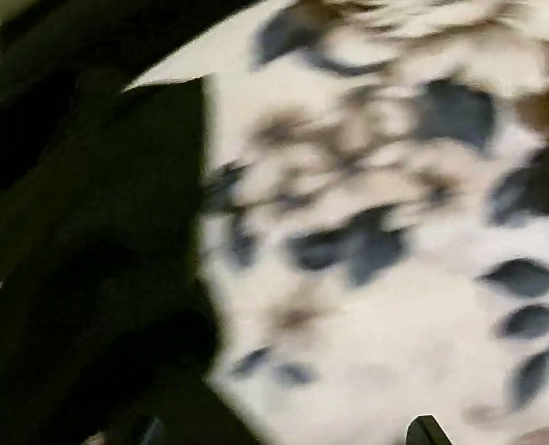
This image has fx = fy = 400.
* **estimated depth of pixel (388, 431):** 13.8 centimeters
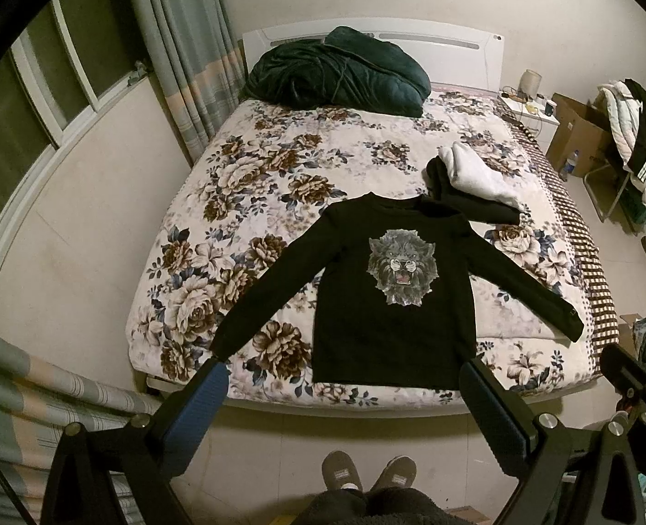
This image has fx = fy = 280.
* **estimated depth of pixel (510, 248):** 86.3 centimeters
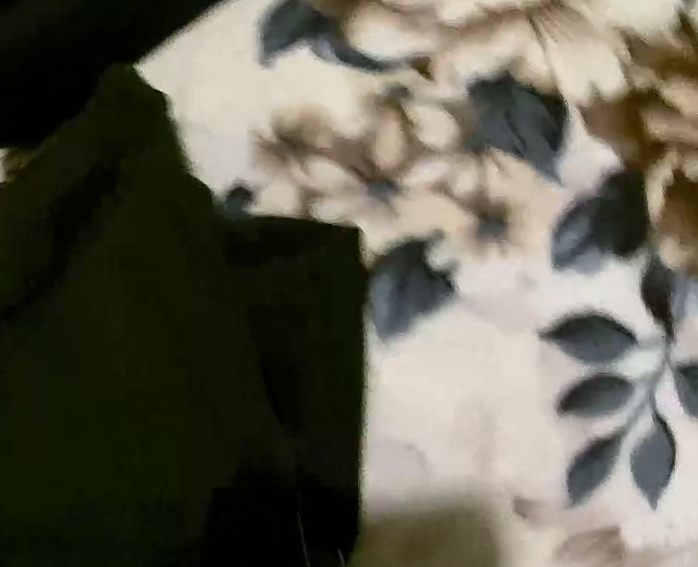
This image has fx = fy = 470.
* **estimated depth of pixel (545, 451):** 14.8 centimeters
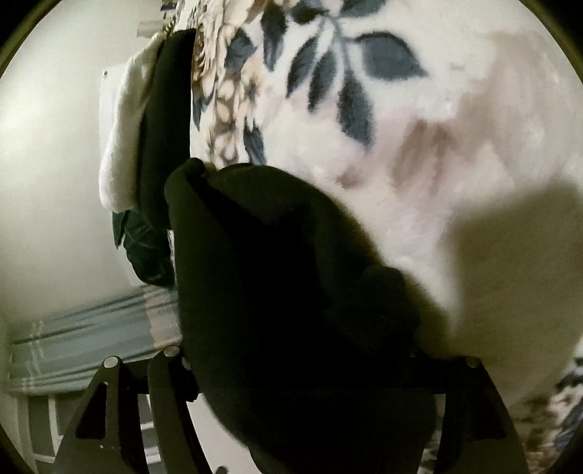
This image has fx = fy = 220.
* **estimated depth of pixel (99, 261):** 148.4 centimeters
